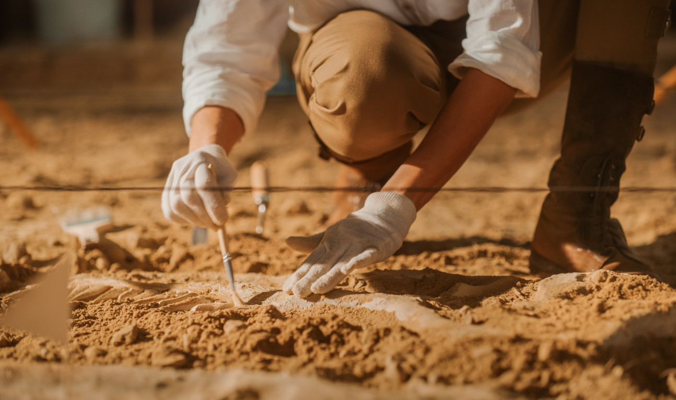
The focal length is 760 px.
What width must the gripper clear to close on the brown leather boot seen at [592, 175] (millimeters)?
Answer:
About 103 millimeters
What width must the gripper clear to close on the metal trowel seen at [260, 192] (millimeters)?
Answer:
About 35 millimeters
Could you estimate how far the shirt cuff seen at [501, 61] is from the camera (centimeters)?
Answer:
About 108 centimeters
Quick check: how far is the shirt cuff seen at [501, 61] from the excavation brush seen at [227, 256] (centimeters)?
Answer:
About 48 centimeters
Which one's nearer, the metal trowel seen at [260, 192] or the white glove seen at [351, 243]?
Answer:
The white glove
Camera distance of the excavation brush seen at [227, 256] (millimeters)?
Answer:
About 1085 millimeters
